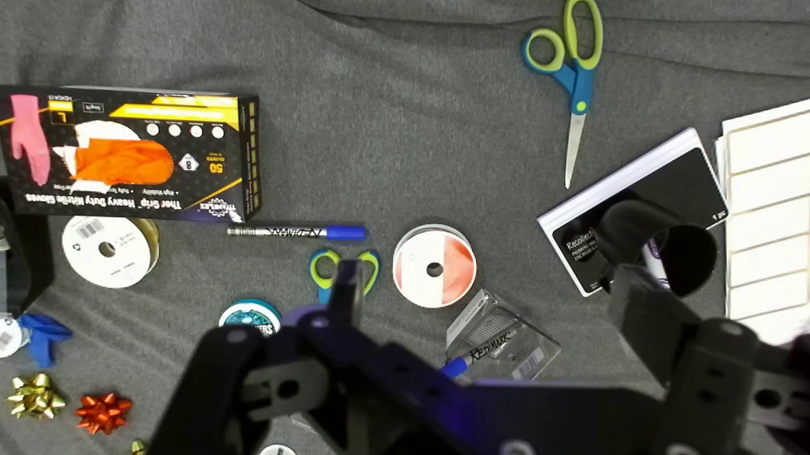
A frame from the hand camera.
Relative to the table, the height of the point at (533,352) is 4.2 centimeters.
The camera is 53.4 centimeters above the table.
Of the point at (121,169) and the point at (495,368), the point at (495,368) is lower.
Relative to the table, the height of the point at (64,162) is 5.8 centimeters.
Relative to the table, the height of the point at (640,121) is 0.0 centimeters.
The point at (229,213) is 5.6 centimeters above the table.
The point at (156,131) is 5.7 centimeters above the table.
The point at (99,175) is 6.1 centimeters above the table.
